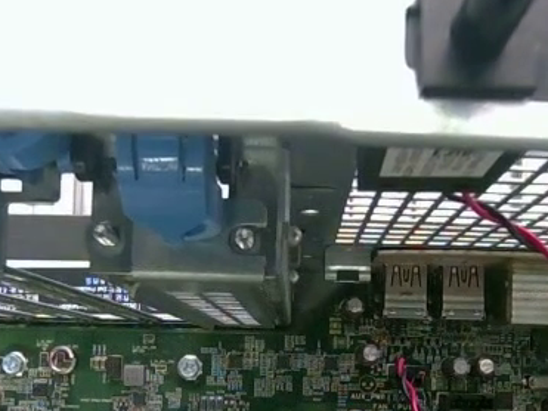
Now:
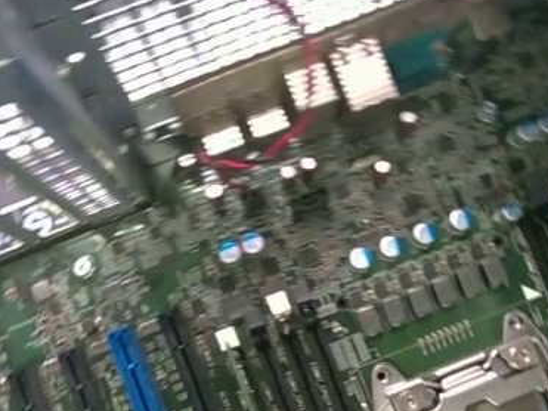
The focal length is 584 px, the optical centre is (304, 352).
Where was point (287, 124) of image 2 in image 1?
[483, 318]
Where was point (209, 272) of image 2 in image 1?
out of view
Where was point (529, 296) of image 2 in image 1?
out of view
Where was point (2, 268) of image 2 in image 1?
[100, 329]
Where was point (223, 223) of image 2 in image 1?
[361, 382]
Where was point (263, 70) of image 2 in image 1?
[490, 258]
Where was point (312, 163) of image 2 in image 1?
[490, 367]
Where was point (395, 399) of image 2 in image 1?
out of view
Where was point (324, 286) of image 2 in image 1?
out of view
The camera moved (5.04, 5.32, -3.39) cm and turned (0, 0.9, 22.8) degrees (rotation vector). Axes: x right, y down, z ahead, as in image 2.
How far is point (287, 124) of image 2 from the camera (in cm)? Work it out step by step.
Match in image 1: (483, 318)
Lens distortion: small
Corrected for the turn = (483, 318) rotated by (0, -0.9, -22.8) degrees = (446, 254)
Parallax in x = 446 - 287 = 159 px
Pixels from centre = 446 - 304 = 142 px
Depth = (focal length * move right - pixels from centre * move ahead) / parallax = (584 * 5.04 - 142 * (-3.39)) / 159 = (2943.36 - (-481.38)) / 159 = 3424.74 / 159 = 21.5 cm
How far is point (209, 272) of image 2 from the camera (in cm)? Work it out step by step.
Match in image 1: out of view, so can't triangulate
Depth ≈ 22.7 cm
